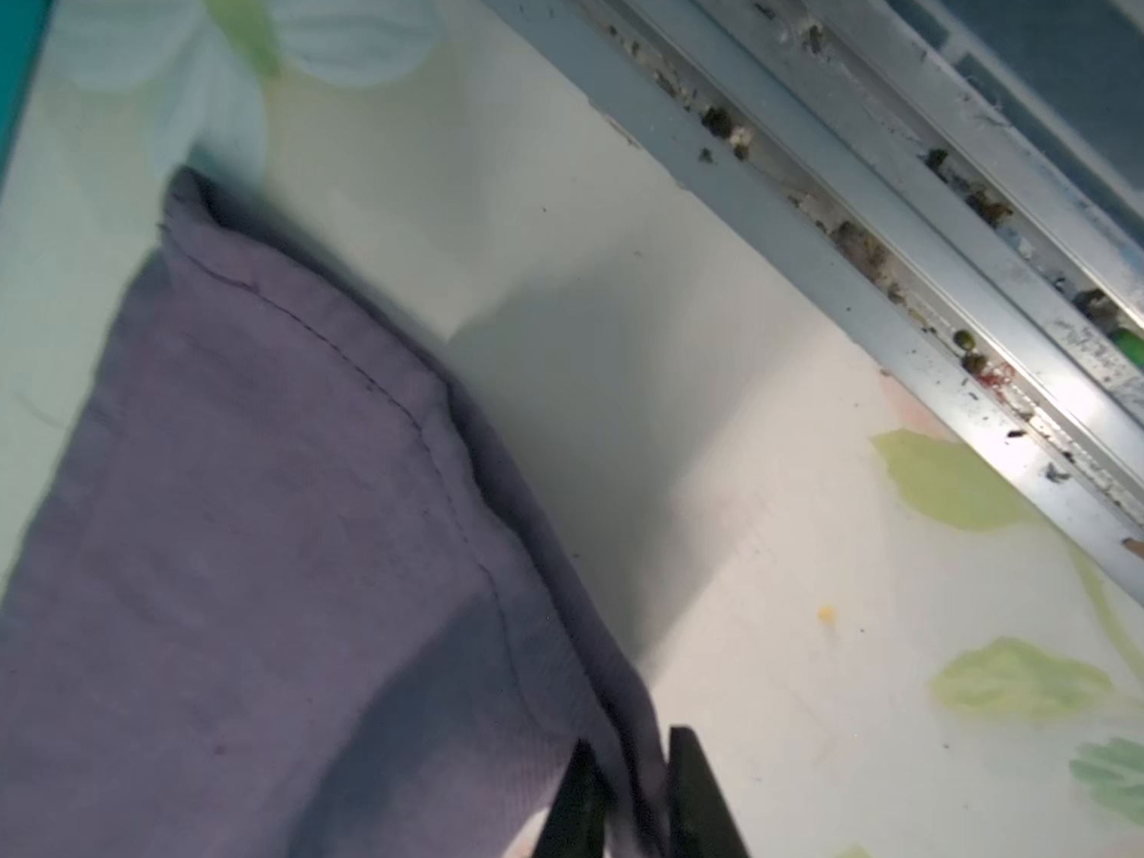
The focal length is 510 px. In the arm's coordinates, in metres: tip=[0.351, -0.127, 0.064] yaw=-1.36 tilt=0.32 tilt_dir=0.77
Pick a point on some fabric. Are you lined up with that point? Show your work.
Fabric: pixel (300, 663)
Going straight down, the gripper lands at: (655, 608)
Offset right in the picture ≈ -0.102 m
Offset up in the picture ≈ -0.017 m
Picture right, in the arm's axes = (cos(yaw), sin(yaw)) = (cos(-1.36), sin(-1.36)) = (0.209, -0.978)
Picture up, in the arm's axes = (-sin(yaw), cos(yaw)) = (0.978, 0.209)
Move = offset right × picture right + offset up × picture up = -0.102 × (0.209, -0.978) + (-0.017) × (0.978, 0.209) = (-0.038, 0.096) m
Goal = tip + move = (0.351, -0.127) + (-0.038, 0.096) = (0.313, -0.031) m
Length of the move = √((-0.038)² + 0.096²) = 0.103 m
Lined up (within 0.02 m)? 0.103 ≥ 0.02, so no
